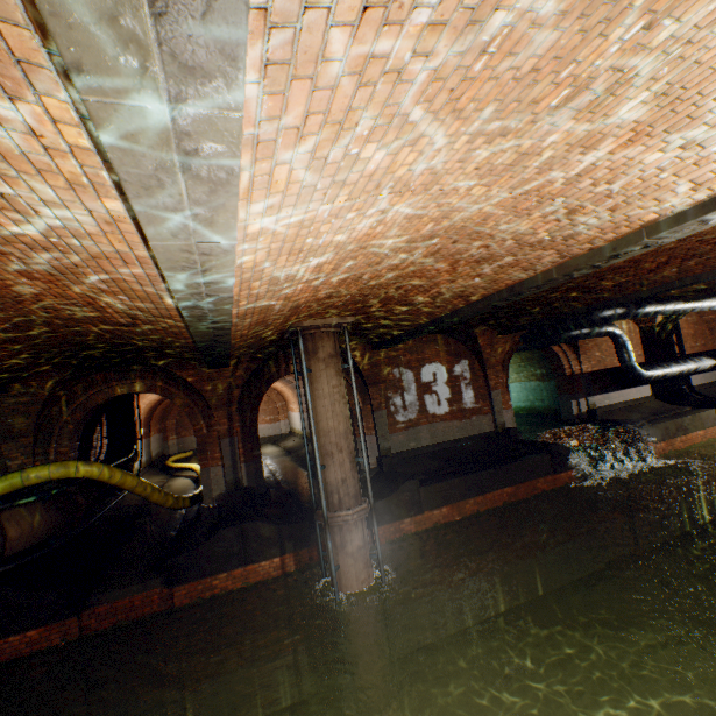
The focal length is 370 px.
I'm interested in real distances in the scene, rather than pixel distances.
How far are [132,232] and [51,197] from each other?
47 centimetres

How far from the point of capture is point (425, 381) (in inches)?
549

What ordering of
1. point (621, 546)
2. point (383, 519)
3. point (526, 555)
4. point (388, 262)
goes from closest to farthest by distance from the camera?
point (388, 262) < point (383, 519) < point (526, 555) < point (621, 546)

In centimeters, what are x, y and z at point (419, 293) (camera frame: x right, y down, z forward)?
(114, -118, 690)

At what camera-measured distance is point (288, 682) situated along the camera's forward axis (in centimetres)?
908

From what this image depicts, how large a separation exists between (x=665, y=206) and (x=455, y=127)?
2.84m

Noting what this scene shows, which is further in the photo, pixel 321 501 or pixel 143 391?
pixel 143 391

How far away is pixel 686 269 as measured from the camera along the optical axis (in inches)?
304

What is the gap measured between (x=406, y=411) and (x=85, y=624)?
10217 mm

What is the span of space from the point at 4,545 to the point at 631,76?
10502mm

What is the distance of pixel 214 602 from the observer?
333 inches

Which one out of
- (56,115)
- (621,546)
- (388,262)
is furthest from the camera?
(621,546)

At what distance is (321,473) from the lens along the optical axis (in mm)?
8305

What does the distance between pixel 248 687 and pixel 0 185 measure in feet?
36.3

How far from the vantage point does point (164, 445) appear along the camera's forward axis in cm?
2838

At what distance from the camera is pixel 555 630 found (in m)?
10.8

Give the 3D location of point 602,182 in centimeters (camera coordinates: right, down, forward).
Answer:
(230, -165, 351)

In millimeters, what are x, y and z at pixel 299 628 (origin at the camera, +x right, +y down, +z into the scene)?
(-1470, 6837, 9334)

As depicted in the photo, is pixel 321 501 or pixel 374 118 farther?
pixel 321 501

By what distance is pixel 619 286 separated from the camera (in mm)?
8874

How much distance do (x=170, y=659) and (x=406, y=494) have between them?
6820mm

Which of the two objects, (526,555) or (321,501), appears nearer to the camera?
(321,501)

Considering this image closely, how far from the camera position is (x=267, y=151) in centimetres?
207
